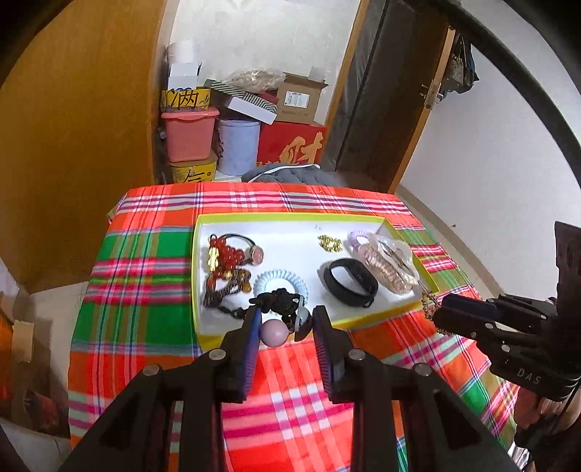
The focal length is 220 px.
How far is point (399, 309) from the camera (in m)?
0.216
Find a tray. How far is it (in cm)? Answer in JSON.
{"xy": [291, 217], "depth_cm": 28.5}
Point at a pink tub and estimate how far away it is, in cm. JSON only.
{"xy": [189, 138], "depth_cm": 69.7}
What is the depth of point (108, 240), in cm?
22.3
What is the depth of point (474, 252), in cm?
132.8
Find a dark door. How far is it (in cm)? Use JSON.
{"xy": [381, 109], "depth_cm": 155.8}
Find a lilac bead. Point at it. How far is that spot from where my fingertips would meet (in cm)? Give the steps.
Where the fingertips would meet: pixel (288, 311), depth ≈ 13.1 cm
Lilac bead: pixel (273, 334), depth ≈ 10.9 cm
Ahead = object depth - fingertip depth = 10.9 - 13.1 = -2.2 cm
Right of the fingertips ≈ -0.7 cm
Down from the fingertips ≈ 0.7 cm
Straight-line distance = √(ahead² + right² + down²) = √((-2.2)² + (-0.7)² + 0.7²) = 2.4 cm
